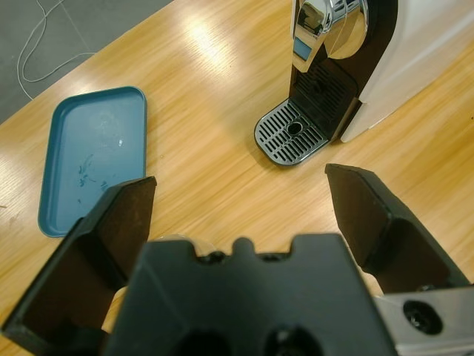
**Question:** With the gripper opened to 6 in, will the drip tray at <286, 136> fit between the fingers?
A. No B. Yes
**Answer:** B.

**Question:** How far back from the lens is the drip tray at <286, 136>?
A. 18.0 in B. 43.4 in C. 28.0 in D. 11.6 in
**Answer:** D.

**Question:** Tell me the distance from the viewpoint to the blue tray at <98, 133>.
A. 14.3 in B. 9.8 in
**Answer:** A.

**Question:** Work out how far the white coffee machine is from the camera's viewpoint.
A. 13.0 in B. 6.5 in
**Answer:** B.

